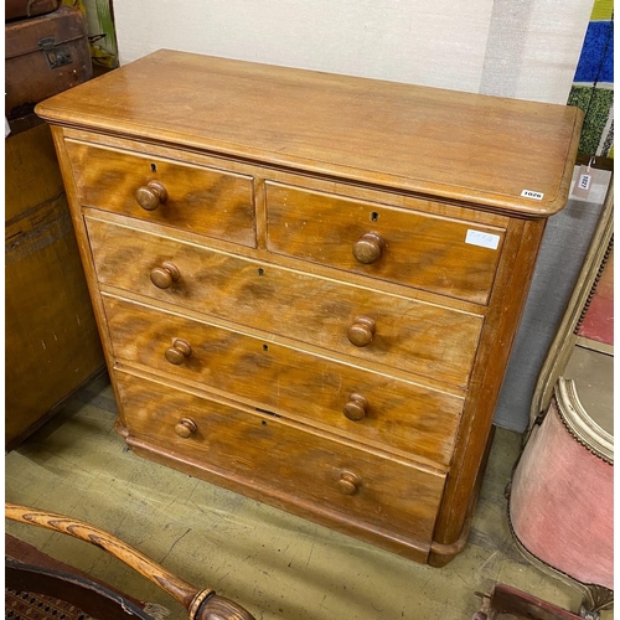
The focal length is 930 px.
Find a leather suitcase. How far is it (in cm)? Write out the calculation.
Pixel: (45, 58)
Endpoints: (5, 113), (79, 10)
Apparent span = sqrt((79 - 5)^2 + (113 - 10)^2) = 127 px
Real span ≈ 26.0 cm
Distance from the camera = focal length * real span / apparent span = 930 * 26.0 / 127 = 190.4 cm
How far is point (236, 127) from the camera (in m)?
1.64
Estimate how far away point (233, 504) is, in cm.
213.1
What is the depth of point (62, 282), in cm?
213.1
